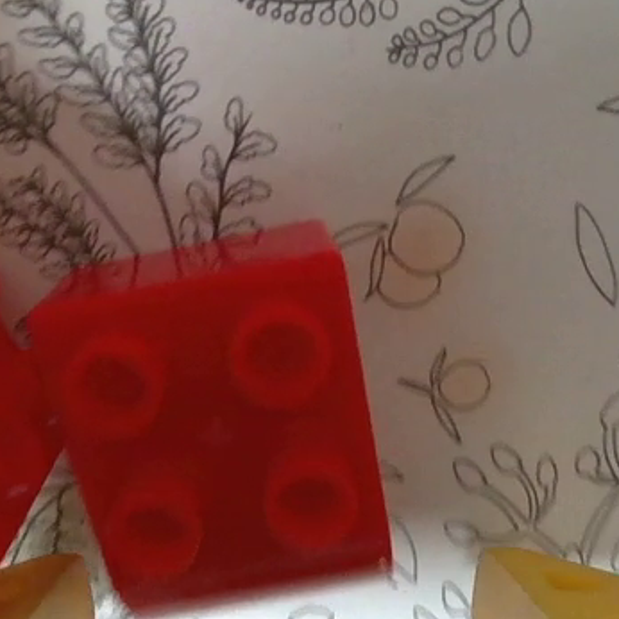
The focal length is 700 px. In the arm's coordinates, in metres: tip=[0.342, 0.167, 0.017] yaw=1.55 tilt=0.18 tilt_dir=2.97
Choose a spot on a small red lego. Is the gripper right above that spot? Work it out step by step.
Small red lego: pixel (201, 367)
Spot straight below the gripper: (282, 560)
Offset right in the picture ~ -0.008 m
Offset up in the picture ~ 0.036 m
Picture right, in the arm's axes = (cos(yaw), sin(yaw)) = (cos(1.55), sin(1.55)) = (0.021, 1.000)
Picture up, in the arm's axes = (-sin(yaw), cos(yaw)) = (-1.000, 0.021)
Move = offset right * picture right + offset up * picture up = -0.008 * (0.021, 1.000) + 0.036 * (-1.000, 0.021) = (-0.036, -0.007) m
Target = tip + move = (0.342, 0.167) + (-0.036, -0.007) = (0.306, 0.160) m
Length of the move = sqrt((-0.036)**2 + (-0.007)**2) = 0.037 m
Lined up (within 0.02 m)? 0.037 >= 0.02, so no
